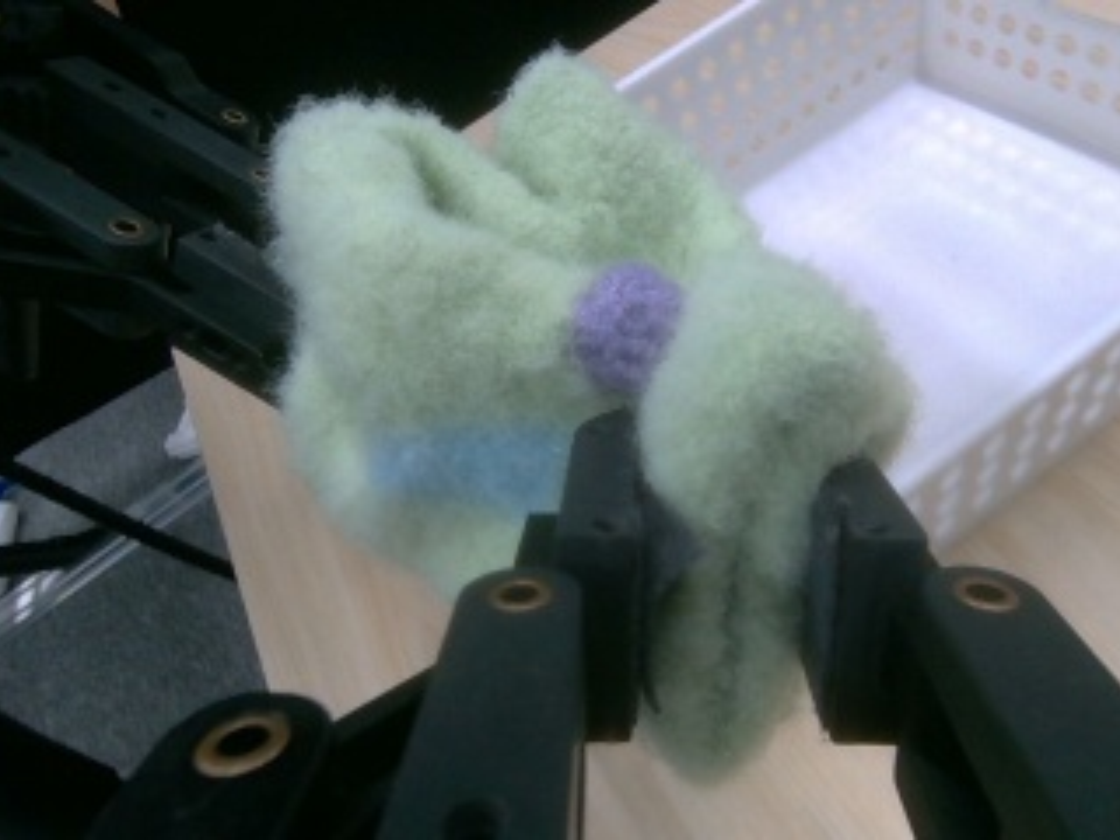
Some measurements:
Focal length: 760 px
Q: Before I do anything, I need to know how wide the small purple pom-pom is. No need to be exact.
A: about 1 centimeter
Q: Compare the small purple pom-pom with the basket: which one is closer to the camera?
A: the small purple pom-pom
